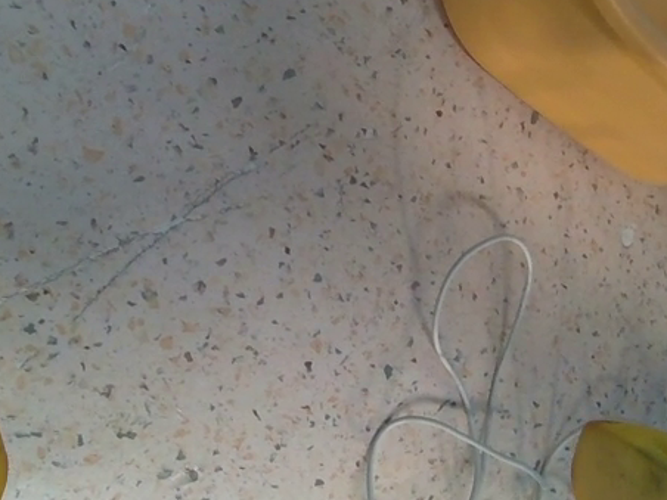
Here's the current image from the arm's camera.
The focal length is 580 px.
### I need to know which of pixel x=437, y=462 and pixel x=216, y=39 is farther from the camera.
pixel x=437, y=462

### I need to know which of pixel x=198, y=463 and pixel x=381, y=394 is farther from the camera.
pixel x=381, y=394

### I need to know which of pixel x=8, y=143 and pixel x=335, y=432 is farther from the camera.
pixel x=335, y=432

